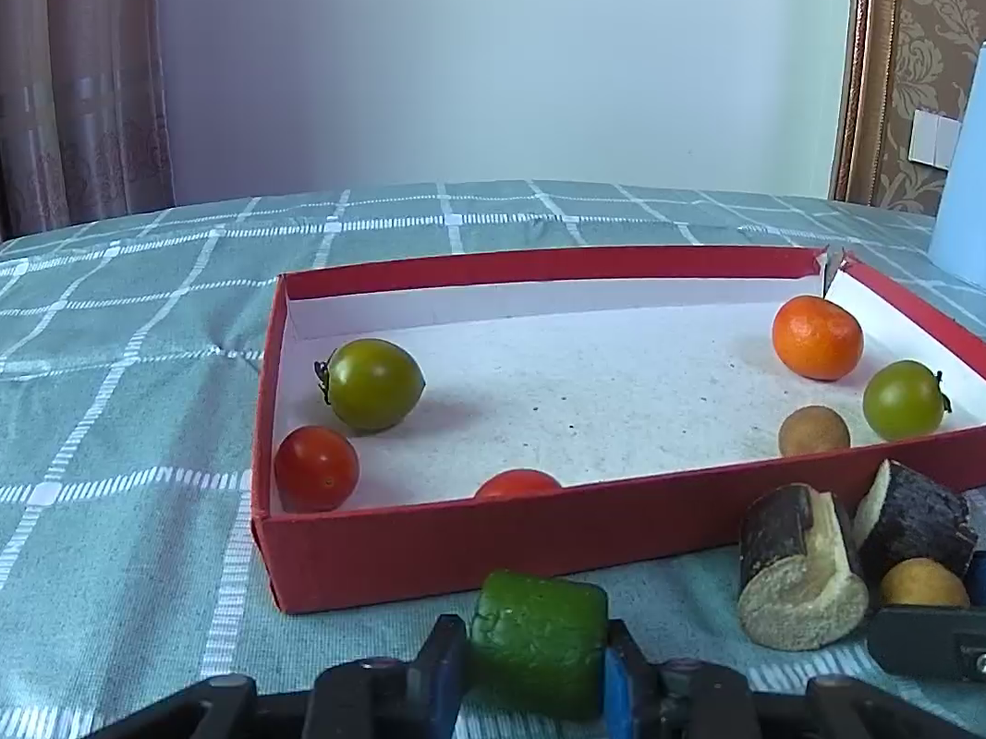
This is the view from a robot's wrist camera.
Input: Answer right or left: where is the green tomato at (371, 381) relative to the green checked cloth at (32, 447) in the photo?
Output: right
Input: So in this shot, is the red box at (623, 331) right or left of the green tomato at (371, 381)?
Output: right
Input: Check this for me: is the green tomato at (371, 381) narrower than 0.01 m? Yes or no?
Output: no
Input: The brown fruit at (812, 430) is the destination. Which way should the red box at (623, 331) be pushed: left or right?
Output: right
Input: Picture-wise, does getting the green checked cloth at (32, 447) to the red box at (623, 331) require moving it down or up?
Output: up
